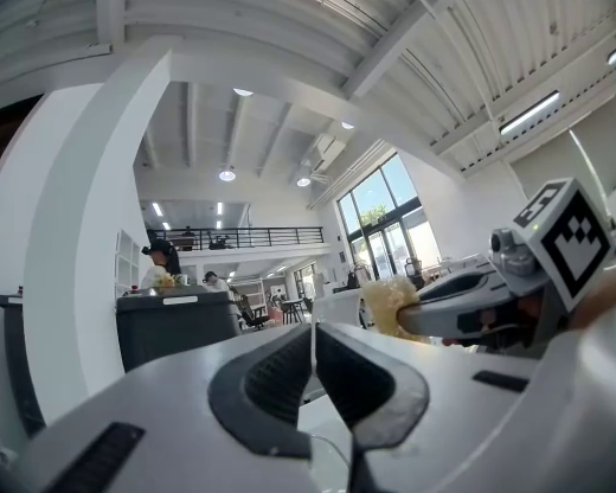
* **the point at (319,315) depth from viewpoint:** 1.08 m
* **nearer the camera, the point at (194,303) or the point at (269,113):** the point at (194,303)
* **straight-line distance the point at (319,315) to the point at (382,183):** 5.62 m
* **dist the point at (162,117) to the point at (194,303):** 6.08 m
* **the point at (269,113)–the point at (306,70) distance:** 4.21 m
